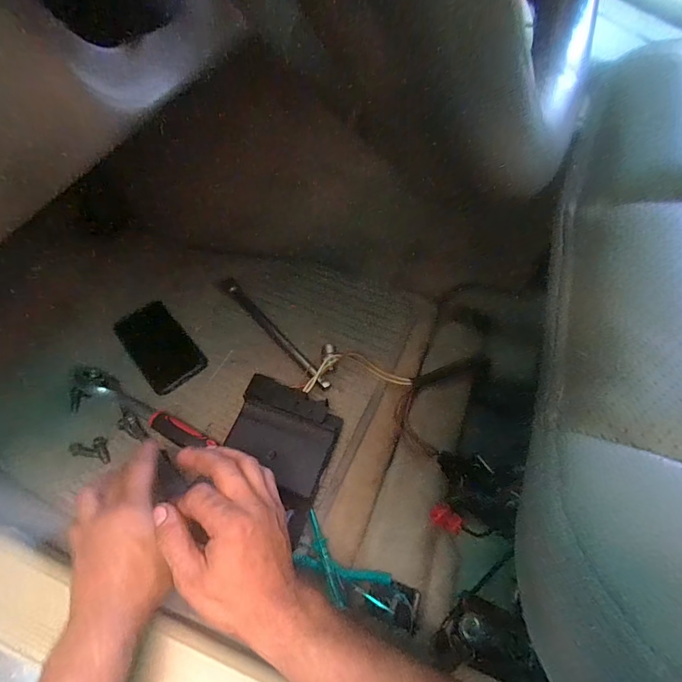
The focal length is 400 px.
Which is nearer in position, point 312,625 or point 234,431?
point 312,625

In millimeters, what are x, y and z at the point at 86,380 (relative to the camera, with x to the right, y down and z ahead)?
(-347, 54, 549)

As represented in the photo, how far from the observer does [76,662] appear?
264 mm

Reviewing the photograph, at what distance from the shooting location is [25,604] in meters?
0.339

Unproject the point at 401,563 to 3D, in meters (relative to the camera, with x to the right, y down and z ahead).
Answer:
(0.069, 0.252, 0.457)

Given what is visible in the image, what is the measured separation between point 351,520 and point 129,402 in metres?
0.329

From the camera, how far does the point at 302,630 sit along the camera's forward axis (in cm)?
29.0

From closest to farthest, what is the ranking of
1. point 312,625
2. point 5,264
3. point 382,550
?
point 312,625, point 382,550, point 5,264

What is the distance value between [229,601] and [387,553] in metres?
0.227

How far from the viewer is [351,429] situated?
527 mm

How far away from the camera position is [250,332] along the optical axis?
60.4 cm

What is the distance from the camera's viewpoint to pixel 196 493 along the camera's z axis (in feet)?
1.032

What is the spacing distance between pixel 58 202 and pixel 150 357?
241 mm

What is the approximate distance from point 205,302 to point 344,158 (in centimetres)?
30.0

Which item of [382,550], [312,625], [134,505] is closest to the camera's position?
[312,625]

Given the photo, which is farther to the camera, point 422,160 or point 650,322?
point 422,160

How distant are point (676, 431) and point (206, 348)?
21.73 inches

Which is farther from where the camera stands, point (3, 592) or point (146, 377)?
point (146, 377)

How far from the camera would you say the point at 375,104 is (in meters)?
0.544

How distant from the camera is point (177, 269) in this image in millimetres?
620

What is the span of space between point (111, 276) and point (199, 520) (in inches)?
17.34

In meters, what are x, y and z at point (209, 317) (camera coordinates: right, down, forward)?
(-0.202, -0.036, 0.617)

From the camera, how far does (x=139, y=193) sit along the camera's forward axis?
0.584m
